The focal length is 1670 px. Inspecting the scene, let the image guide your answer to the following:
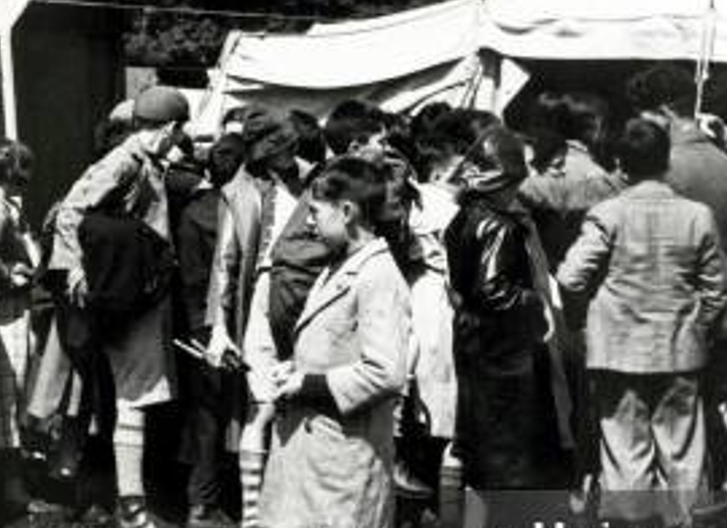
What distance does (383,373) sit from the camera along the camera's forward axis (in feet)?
16.3

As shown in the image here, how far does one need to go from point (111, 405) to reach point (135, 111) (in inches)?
53.5

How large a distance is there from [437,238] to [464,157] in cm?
34

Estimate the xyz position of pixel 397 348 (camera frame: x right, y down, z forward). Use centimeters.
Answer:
(10, 26, 502)

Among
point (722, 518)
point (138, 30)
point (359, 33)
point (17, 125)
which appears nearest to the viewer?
point (722, 518)

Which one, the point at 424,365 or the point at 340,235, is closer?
the point at 340,235

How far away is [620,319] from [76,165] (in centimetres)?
1207

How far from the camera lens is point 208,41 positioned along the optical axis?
25642mm

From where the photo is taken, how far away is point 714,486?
7.04 meters

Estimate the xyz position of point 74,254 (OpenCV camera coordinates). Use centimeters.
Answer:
(-123, -4, 704)

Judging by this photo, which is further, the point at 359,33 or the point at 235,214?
the point at 359,33

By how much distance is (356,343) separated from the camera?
202 inches

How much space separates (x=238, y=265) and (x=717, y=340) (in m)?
1.96

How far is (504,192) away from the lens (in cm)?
640

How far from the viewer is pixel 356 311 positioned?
5.12 meters

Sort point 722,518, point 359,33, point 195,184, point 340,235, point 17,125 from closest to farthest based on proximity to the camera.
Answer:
point 340,235 → point 722,518 → point 195,184 → point 359,33 → point 17,125

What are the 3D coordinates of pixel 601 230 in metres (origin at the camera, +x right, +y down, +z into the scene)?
(0.85, -0.12, 6.01)

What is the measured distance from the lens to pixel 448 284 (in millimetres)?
6490

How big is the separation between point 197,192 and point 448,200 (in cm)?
114

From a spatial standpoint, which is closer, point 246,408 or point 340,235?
point 340,235

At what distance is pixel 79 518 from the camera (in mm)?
7344

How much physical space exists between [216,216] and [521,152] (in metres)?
1.48

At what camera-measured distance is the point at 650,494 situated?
6.03m
